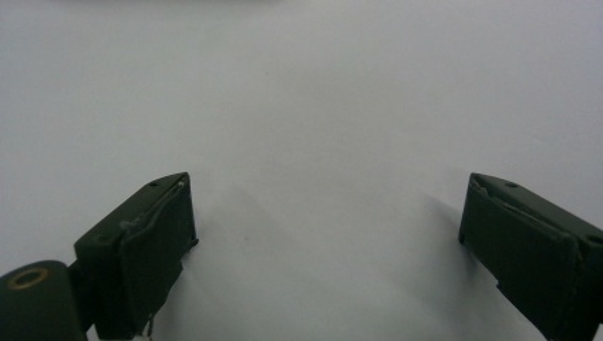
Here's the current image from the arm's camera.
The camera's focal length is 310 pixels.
Would you say the point at (140, 77) is behind the point at (351, 297), depth-wise, from the camera's view?
[1] Yes
[2] No
Answer:
1
Would you say the point at (541, 219) is behind the point at (305, 142), depth-wise, from the camera's view?
[1] No
[2] Yes
Answer:
1
Would you say the point at (71, 17) is behind the point at (258, 154), depth-wise, from the camera's view?
[1] No
[2] Yes
Answer:
2
What's the z-distance of the point at (549, 117) from the camera?
[1] 8.3 cm
[2] 13.1 cm
Answer:
2
I want to know how far the point at (140, 77) is from the point at (71, 17).
[1] 5.9 cm
[2] 11.6 cm
Answer:
1
what is distance between the point at (305, 142) and the point at (549, 117)
[1] 23.8 cm
[2] 7.1 cm
[3] 15.9 cm
[4] 10.6 cm
Answer:
4
